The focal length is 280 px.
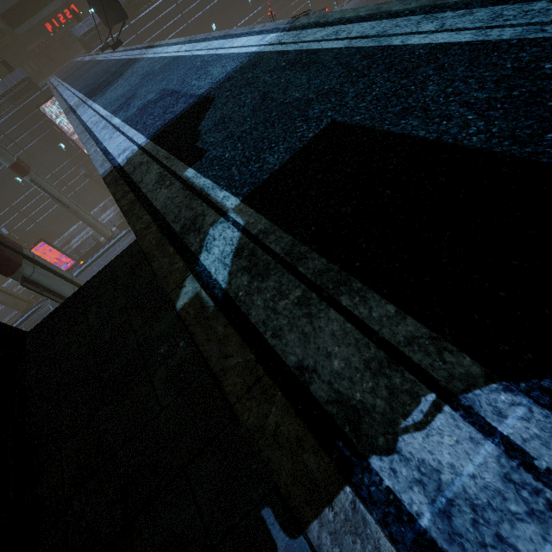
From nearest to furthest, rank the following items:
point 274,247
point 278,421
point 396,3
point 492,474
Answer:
point 492,474 < point 278,421 < point 274,247 < point 396,3

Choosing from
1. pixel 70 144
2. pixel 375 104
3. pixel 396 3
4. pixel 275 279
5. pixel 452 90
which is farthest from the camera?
pixel 70 144

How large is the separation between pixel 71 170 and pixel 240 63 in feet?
127

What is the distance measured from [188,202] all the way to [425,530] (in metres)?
3.35

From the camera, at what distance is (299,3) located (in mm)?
39062

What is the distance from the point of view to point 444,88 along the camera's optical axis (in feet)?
8.36

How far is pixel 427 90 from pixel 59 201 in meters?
30.3

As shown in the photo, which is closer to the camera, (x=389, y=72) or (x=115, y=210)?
(x=389, y=72)

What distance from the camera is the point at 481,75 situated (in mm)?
2439

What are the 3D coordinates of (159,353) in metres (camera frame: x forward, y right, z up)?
(2.18, -0.92, -0.61)

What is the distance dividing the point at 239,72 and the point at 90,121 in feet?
19.6

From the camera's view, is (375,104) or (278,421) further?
(375,104)

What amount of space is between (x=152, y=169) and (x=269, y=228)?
293 centimetres

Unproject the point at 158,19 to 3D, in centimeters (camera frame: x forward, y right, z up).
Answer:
(3155, -1346, 2933)

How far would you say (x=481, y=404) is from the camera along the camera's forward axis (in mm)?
1243

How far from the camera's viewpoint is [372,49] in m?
3.54

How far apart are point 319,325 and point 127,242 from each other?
31502 mm

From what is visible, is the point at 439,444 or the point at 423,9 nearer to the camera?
the point at 439,444

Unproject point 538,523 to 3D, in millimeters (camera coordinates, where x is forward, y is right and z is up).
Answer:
(1002, 953, -900)

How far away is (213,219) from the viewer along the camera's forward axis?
290 cm

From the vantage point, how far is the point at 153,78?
8.05 meters

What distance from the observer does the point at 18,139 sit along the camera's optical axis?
98.6 feet

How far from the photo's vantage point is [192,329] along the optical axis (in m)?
2.15
